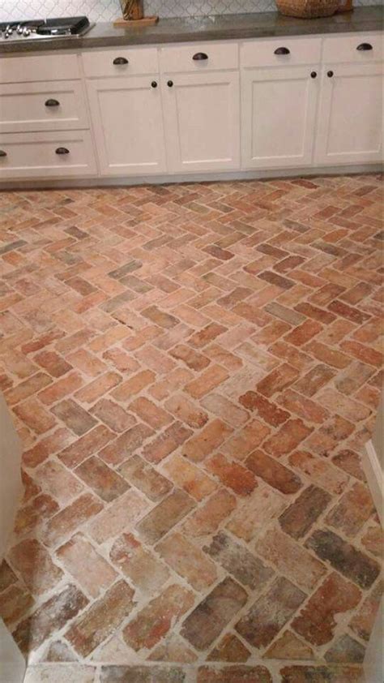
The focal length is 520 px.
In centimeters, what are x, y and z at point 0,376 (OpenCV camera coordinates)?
(-82, 15, 222)

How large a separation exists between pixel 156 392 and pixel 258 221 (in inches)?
61.9

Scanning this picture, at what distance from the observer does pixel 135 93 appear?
11.1 ft

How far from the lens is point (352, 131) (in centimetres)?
345

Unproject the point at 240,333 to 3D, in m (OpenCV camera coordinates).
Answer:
(0.22, -0.04, 2.38)

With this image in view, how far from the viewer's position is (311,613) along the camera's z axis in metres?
1.41

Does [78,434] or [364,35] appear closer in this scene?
[78,434]

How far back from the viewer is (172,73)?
10.8 feet

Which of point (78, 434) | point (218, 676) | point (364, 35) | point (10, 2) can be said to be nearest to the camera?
point (218, 676)

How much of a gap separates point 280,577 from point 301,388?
79 cm

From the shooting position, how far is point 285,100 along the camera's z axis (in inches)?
132

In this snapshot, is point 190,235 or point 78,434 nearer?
point 78,434

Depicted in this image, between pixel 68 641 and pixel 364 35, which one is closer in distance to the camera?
pixel 68 641

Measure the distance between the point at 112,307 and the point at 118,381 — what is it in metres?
0.55

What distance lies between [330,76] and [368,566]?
9.54 feet

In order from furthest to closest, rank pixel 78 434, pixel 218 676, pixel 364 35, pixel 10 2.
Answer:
1. pixel 10 2
2. pixel 364 35
3. pixel 78 434
4. pixel 218 676

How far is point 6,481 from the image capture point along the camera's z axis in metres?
1.58

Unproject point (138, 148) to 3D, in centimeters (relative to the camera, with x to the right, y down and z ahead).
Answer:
(-36, -132, 358)

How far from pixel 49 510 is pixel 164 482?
0.39 metres

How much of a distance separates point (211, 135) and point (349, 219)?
1.10 m

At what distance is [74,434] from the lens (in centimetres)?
195

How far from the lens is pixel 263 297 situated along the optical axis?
2.59 metres

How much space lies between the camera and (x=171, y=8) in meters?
3.64
